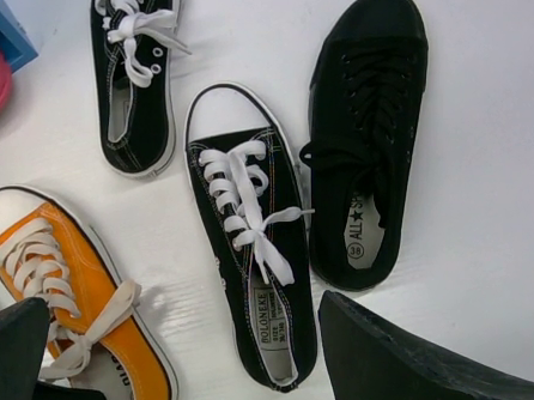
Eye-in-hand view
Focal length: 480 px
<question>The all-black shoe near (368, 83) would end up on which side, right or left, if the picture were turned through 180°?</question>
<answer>left</answer>
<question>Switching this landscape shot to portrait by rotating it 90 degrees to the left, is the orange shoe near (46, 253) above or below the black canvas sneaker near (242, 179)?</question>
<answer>below</answer>
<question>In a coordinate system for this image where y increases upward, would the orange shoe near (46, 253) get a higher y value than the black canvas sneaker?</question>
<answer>no</answer>
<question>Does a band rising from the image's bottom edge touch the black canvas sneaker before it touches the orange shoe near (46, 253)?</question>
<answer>no</answer>
